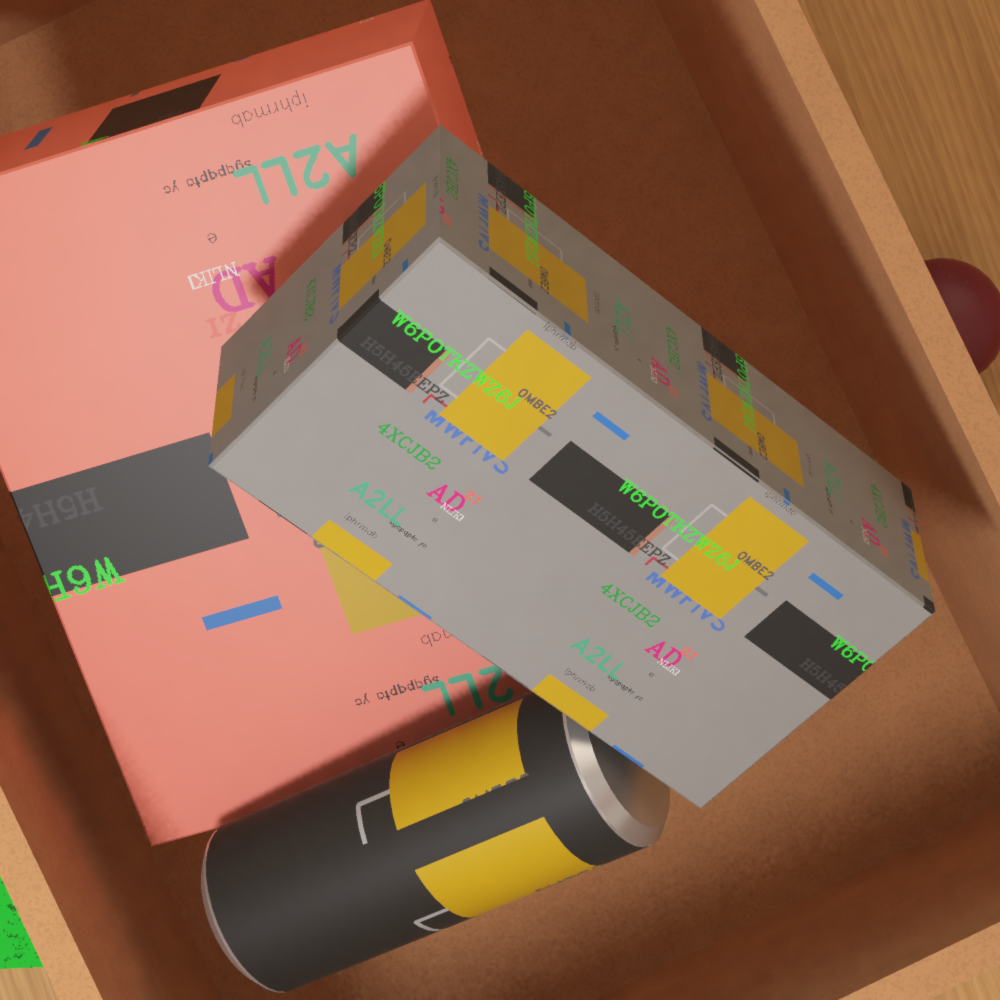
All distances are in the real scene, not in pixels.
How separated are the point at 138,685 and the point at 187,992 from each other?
0.416ft

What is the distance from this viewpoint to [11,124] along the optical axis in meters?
1.12

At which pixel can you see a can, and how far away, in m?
[423,842], 0.928 m

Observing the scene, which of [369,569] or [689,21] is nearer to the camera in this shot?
[369,569]

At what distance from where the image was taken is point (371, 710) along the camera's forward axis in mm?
973

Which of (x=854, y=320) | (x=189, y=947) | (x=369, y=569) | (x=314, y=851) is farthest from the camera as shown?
(x=189, y=947)

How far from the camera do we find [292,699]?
3.192 ft

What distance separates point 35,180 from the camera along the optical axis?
92.4cm

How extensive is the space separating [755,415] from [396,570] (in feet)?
0.34

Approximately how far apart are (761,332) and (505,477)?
0.28m

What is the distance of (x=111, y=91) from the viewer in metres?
1.12

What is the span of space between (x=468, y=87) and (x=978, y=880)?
0.33 meters

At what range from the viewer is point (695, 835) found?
3.663 feet

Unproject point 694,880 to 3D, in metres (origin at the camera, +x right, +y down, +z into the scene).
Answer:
(0.066, 0.129, 1.116)

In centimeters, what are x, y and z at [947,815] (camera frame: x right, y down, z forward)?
(15.1, 10.7, 111.7)

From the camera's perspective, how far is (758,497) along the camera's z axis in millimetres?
862

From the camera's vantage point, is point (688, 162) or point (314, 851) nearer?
point (314, 851)

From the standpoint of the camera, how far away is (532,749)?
0.92 meters
